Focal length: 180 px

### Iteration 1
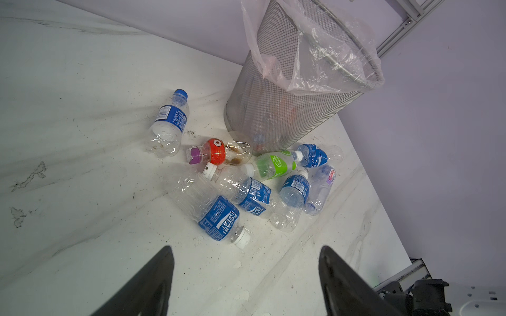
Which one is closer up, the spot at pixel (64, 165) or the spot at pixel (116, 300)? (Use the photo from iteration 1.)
The spot at pixel (116, 300).

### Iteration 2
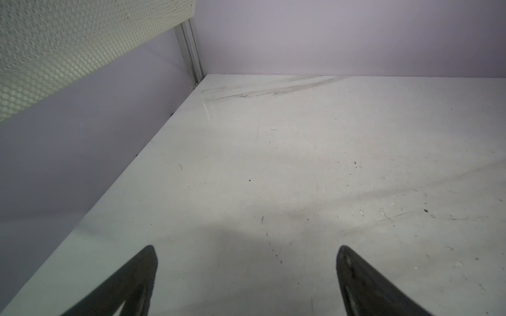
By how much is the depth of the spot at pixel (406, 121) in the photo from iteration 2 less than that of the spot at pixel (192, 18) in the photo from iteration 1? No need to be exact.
11 inches.
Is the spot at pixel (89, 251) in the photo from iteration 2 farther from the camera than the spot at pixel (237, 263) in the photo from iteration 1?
Nope.
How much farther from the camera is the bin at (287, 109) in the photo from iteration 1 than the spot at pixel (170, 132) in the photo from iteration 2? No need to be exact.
2 inches.
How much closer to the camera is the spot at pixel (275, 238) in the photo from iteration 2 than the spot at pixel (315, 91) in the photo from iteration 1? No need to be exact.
4 inches.
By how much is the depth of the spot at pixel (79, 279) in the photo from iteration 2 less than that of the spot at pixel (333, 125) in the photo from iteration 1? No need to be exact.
24 inches.
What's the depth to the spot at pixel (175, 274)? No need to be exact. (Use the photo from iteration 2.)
Approx. 6 inches.
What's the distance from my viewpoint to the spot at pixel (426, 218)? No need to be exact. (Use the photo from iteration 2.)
Approx. 6 inches.
